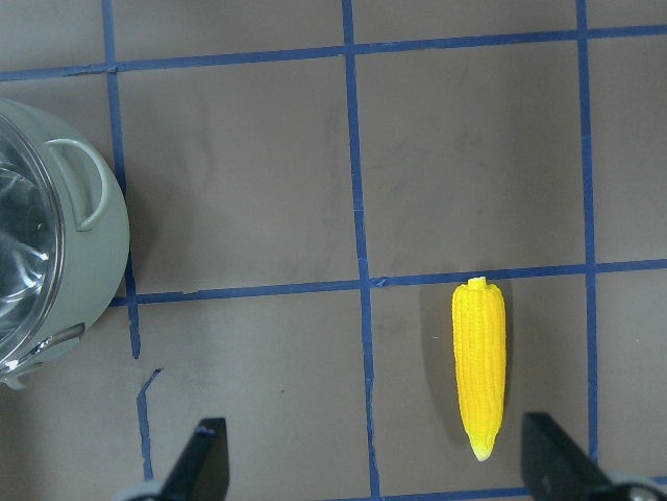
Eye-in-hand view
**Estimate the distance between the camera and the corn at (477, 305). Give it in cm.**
Roughly 46.2 cm.

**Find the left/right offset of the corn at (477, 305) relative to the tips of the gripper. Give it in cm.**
Right 12.1 cm.

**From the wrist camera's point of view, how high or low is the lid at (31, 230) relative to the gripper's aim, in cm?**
Up 4.7 cm.

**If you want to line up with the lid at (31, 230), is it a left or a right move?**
Left.

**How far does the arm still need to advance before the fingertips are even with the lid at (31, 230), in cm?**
Roughly 30.6 cm.

